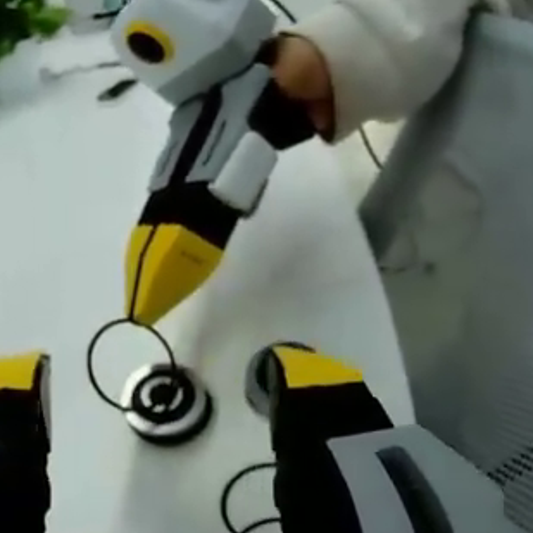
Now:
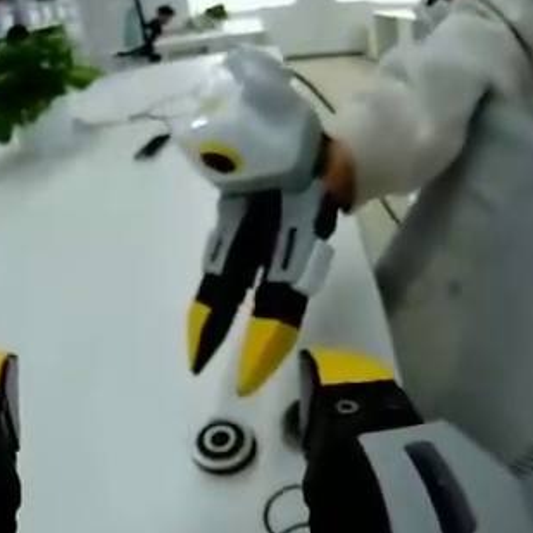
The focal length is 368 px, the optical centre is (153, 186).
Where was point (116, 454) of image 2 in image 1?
hidden
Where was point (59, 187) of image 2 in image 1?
[16, 128]
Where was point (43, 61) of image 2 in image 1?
[11, 2]
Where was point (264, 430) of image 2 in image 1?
[222, 384]
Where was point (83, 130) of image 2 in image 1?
[50, 79]
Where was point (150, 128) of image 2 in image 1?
[117, 74]
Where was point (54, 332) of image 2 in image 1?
out of view
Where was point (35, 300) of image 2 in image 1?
out of view
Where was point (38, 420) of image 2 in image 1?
out of view
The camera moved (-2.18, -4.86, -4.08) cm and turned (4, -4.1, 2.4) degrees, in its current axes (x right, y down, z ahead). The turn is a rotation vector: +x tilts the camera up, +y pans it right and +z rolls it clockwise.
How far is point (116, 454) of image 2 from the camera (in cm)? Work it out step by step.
Same point in image 1: hidden, so can't triangulate
Estimated depth ≈ 20.8 cm
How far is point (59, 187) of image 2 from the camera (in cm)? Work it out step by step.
Same point in image 1: (16, 128)
Lens distortion: too large to triangulate
Estimated depth ≈ 65.6 cm
